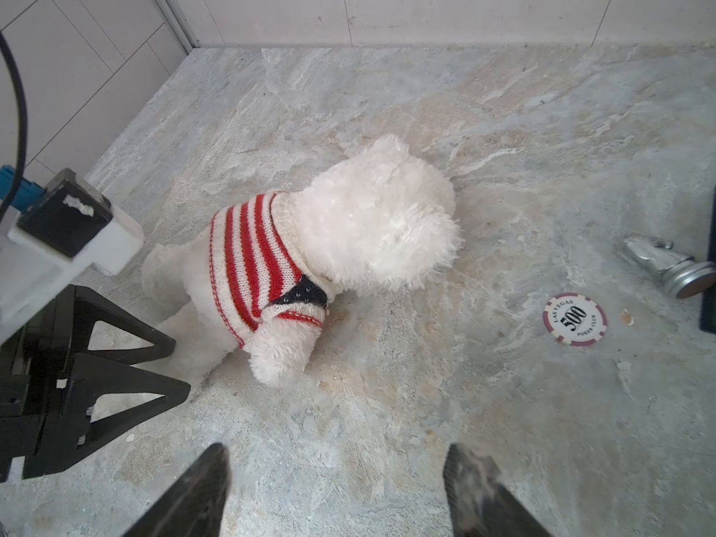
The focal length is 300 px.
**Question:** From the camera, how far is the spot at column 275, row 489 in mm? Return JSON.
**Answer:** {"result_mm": 229}

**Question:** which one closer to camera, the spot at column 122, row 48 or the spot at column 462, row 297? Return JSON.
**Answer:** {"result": "spot at column 462, row 297"}

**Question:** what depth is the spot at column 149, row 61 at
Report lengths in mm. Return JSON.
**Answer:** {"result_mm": 621}

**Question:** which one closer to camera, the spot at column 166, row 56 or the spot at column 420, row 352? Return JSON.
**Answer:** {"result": "spot at column 420, row 352"}

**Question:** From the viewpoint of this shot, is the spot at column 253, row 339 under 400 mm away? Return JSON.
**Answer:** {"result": true}

